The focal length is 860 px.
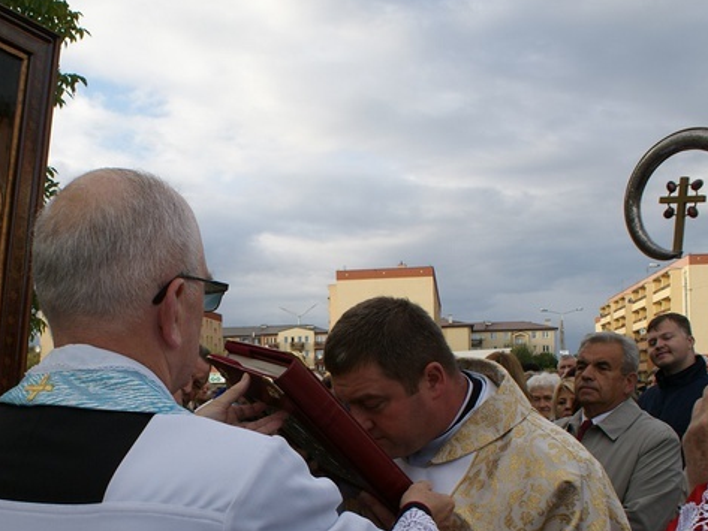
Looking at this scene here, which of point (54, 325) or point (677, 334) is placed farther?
point (677, 334)

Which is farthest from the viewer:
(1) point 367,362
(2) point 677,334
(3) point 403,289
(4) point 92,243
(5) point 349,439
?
(3) point 403,289

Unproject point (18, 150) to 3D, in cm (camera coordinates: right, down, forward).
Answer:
(-172, -59, 430)

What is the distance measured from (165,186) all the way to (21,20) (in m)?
3.00

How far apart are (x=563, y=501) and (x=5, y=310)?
3.01 metres

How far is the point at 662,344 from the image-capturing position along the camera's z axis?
20.1 feet

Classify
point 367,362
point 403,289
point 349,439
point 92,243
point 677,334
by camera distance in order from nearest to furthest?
point 92,243 → point 349,439 → point 367,362 → point 677,334 → point 403,289

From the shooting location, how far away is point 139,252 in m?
1.59

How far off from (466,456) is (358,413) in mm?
336

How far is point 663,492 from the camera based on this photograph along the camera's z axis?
14.5 ft

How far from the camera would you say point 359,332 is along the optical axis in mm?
2547

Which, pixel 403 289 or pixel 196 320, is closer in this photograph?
pixel 196 320

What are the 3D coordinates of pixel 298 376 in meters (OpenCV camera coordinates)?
(-0.12, 0.25, 1.89)

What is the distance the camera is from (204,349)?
4.81 meters

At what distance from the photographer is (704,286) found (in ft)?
230

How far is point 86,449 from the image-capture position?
4.53ft

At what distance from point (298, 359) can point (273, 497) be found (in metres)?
0.72

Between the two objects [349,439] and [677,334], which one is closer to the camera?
[349,439]

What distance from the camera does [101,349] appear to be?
5.14ft

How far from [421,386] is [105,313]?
1.18 m

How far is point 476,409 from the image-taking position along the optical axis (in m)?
2.57

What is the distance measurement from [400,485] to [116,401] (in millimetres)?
799

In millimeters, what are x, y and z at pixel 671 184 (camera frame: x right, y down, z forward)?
(1007, -255, 2827)
